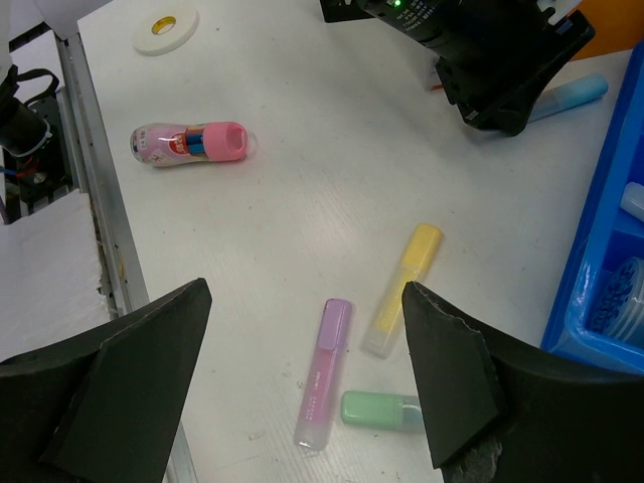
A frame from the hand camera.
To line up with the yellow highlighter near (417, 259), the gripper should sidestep right.
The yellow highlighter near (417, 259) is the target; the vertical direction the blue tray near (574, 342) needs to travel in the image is up.
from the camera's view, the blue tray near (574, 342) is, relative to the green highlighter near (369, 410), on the right.
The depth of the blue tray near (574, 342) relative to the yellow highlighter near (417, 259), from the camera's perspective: closer.
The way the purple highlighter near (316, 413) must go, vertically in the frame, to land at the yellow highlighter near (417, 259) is up.
